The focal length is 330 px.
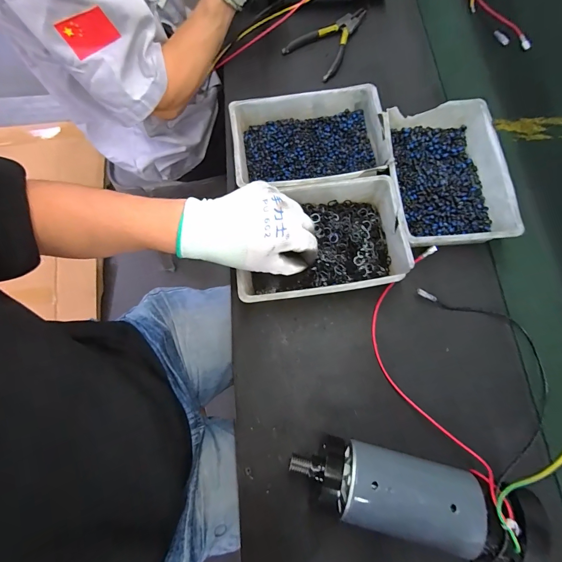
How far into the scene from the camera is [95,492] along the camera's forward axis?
13.20 inches

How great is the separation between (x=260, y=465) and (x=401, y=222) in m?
0.33

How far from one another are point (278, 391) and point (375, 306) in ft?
0.53

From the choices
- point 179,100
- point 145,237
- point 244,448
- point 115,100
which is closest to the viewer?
point 145,237

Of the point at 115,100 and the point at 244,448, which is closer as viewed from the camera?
the point at 244,448

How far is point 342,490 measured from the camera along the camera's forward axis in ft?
1.00

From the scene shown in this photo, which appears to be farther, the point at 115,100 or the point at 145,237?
the point at 115,100

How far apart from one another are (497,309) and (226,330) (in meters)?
0.39

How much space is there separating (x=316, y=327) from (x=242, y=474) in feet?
0.61

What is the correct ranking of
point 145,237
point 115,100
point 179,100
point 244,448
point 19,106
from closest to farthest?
point 145,237 → point 244,448 → point 115,100 → point 179,100 → point 19,106

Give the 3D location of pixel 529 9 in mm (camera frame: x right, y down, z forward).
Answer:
(563, -615, 739)

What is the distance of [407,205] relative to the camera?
1.471 ft

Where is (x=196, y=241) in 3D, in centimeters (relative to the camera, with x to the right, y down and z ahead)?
(-8.6, -4.0, 32.8)

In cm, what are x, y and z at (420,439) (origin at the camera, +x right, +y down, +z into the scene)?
(15.5, 17.5, 36.1)

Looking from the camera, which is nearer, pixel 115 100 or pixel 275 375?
pixel 275 375

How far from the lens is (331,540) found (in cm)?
35.0

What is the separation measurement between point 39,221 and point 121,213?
8.8 cm

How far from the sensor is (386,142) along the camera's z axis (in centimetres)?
43.4

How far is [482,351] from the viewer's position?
1.306 ft

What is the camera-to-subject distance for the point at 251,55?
556 mm

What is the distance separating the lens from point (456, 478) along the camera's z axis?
12.19 inches

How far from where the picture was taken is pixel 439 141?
479 mm

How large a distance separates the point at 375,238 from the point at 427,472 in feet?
0.88
